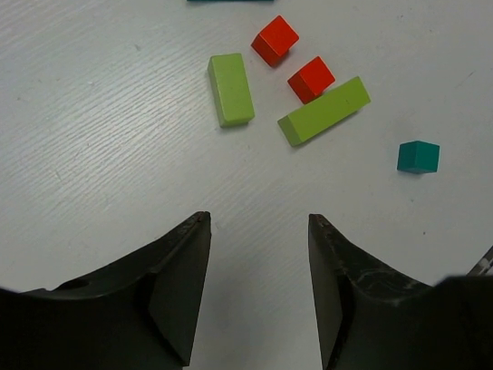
Would the long lime green block seen at (346,99) be too far for the gripper if its fingertips can move just 90 millimeters? (Y/N) Y
If the long lime green block seen at (346,99) marks the destination, how far should the red cube seen at (314,78) travel left/right, up/down and forward/back as the camera sees it? Give it in mm. Roughly is fine. 27 millimeters right, 15 millimeters down, 8 millimeters forward
